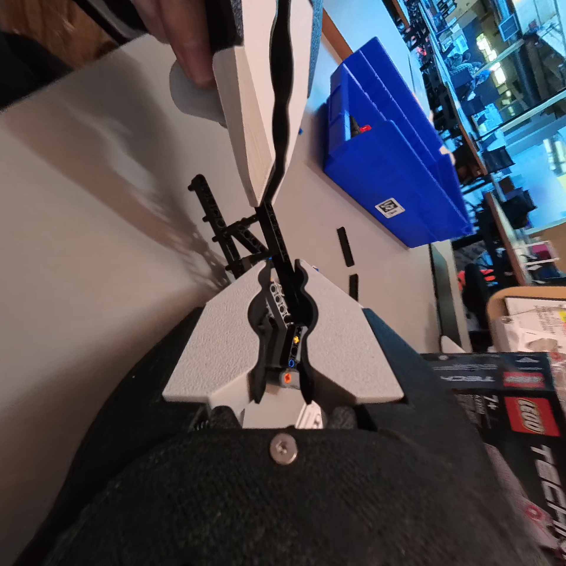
> Find which of pixel (429,187) and pixel (68,491) lies farther from the camera.
pixel (429,187)
> Which is further into the scene, pixel (197,262) or pixel (384,307)?
pixel (384,307)
> How far into the scene is pixel (449,125), counting from the camera, in centimetres?
283.0 centimetres
> Tell me: pixel (480,106) or pixel (535,334), which is nearer the camera?
pixel (535,334)
